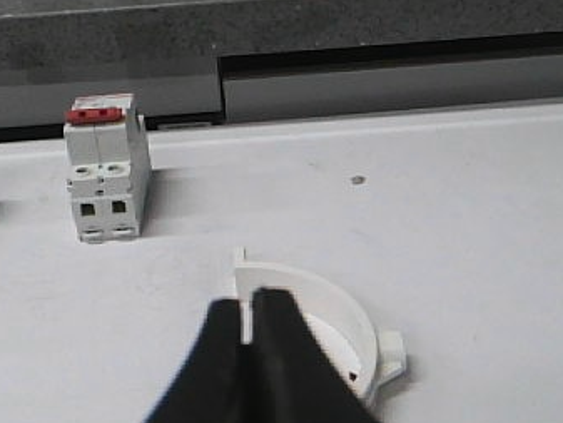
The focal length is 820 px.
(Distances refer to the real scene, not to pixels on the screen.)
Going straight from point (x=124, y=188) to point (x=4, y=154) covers 16.4 cm.
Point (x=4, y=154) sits 57.7 cm from the camera.
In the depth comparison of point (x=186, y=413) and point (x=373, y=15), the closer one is point (x=186, y=413).
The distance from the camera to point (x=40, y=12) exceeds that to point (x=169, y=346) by 13.4 cm.
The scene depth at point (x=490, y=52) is 58.5 cm.
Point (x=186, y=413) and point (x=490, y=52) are 54.2 cm apart.
